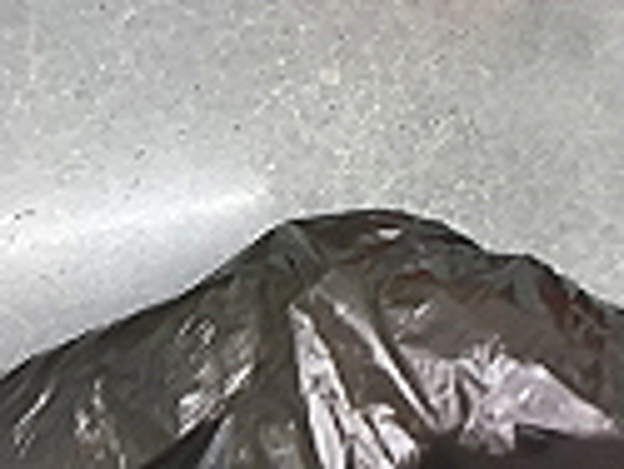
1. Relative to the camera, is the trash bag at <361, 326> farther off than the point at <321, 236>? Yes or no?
no
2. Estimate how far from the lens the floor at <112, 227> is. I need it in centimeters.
around 31.4 centimeters
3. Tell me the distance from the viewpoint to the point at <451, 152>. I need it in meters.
around 0.474 meters
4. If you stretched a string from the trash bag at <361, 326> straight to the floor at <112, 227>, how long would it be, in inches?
around 9.2 inches
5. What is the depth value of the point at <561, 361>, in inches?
around 5.8 inches
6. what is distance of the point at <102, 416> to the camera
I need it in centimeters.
around 14.0 centimeters
